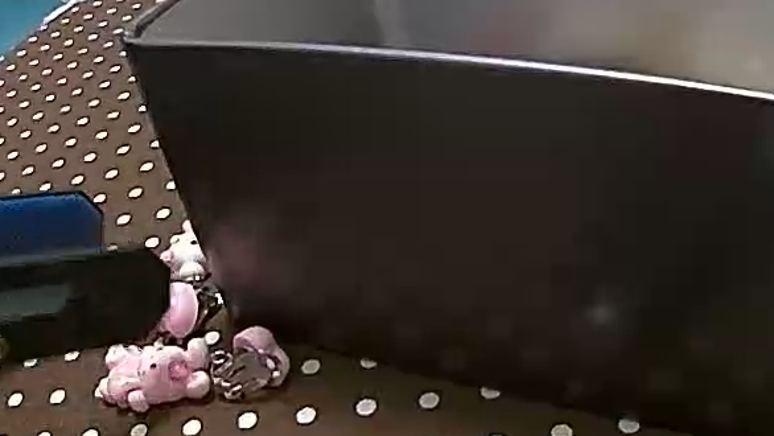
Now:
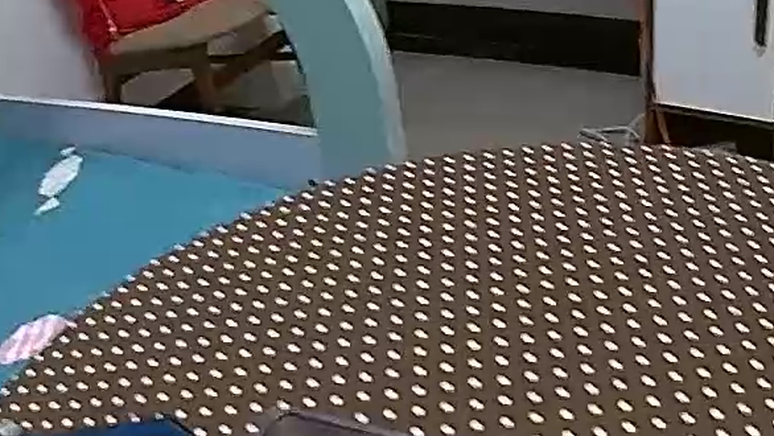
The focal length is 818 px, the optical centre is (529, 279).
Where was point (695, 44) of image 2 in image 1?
out of view
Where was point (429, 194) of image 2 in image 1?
out of view
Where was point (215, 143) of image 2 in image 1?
out of view
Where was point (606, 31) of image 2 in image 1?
out of view
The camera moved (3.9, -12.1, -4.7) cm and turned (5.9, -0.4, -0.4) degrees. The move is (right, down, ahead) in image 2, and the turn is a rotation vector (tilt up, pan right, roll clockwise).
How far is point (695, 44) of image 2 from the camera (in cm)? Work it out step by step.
Match in image 1: out of view, so can't triangulate
Depth ≈ 157.8 cm
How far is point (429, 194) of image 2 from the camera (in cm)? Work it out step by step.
Match in image 1: out of view, so can't triangulate
Depth ≈ 45.9 cm
